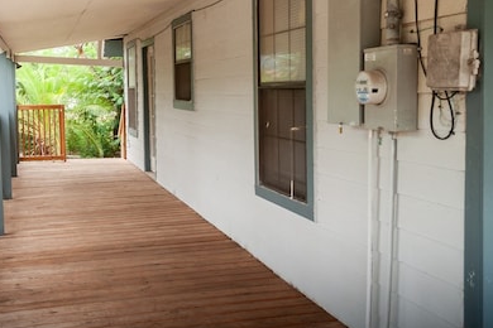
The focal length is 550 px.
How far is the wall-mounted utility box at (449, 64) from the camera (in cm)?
208.6
